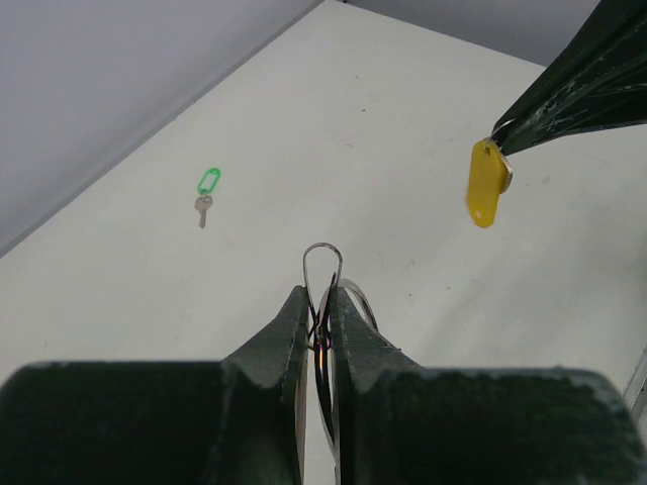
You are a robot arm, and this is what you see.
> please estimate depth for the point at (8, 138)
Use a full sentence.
Looking through the camera, the point at (8, 138) is about 51.6 cm away.
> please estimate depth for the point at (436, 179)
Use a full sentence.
Looking through the camera, the point at (436, 179) is about 52.0 cm away.
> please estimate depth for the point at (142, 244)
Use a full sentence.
Looking through the camera, the point at (142, 244) is about 53.6 cm away.
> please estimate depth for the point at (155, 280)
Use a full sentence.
Looking through the camera, the point at (155, 280) is about 50.2 cm away.
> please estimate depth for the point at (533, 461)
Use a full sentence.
Looking through the camera, the point at (533, 461) is about 2.9 cm away.
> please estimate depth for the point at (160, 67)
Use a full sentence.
Looking through the camera, the point at (160, 67) is about 62.4 cm away.
